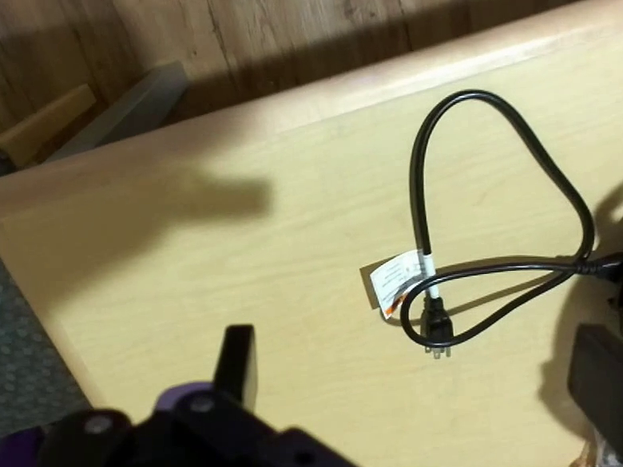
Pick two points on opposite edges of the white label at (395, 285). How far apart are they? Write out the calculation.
True span: about 4.8 cm
Endpoints: (376, 296), (422, 270)
Span in pixels = sqrt((422 - 376)^2 + (296 - 270)^2) = 53 px
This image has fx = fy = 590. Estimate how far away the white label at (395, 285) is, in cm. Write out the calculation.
Depth = focal length * true span / span in pixels = 590 * 4.8 / 53 = 53.4 cm
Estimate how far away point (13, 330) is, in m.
0.910
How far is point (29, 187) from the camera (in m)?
0.493
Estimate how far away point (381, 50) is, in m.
1.154
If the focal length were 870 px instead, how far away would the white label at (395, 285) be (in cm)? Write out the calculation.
Depth = focal length * true span / span in pixels = 870 * 4.8 / 53 = 78.8 cm
